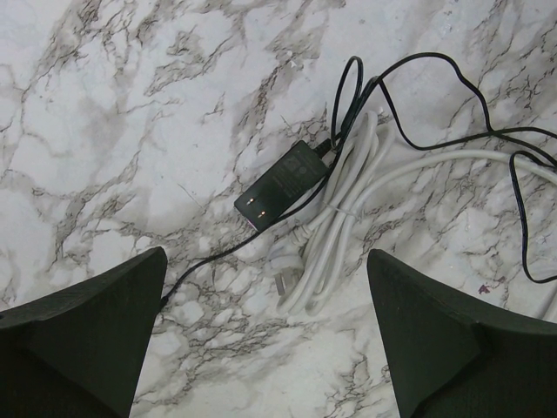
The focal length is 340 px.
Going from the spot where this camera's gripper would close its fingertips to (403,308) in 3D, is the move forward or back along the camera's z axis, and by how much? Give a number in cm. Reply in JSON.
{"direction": "back", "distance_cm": 4.3}

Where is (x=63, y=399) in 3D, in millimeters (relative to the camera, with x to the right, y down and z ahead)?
(-51, 44, 80)

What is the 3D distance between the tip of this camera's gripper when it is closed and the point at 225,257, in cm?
17.8

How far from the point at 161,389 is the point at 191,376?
3.6 cm

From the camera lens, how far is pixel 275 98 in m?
0.298

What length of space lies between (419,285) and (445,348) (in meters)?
0.022

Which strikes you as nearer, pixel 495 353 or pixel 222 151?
pixel 495 353

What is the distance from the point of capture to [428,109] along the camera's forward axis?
0.934ft

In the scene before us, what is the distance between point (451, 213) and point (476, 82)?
0.110 metres

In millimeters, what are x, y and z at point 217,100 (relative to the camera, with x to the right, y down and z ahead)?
(-57, -101, 304)

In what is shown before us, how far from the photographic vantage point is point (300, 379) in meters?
0.325

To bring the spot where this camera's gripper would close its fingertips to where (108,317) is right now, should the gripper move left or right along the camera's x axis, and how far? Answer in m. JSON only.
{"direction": "left", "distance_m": 0.044}

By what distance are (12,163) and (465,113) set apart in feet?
1.392

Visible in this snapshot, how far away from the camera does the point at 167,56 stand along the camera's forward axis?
0.305 metres

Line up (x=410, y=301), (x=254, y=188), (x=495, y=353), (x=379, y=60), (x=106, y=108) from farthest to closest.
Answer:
(x=106, y=108)
(x=379, y=60)
(x=254, y=188)
(x=410, y=301)
(x=495, y=353)

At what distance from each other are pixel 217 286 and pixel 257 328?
0.056 m

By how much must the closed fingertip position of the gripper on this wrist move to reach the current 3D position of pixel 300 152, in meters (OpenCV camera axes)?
(0.021, -0.064, 0.109)

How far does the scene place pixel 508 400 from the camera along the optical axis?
2.43 inches

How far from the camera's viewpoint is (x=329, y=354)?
0.319m

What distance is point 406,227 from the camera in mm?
298

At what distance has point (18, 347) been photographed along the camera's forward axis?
0.066m

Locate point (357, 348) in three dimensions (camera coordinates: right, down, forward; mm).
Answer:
(70, 126, 315)

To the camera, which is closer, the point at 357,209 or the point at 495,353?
the point at 495,353

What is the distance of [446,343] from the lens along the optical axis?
7.9 cm

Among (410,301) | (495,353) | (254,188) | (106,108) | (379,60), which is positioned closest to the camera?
(495,353)

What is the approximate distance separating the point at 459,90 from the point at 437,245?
131 mm
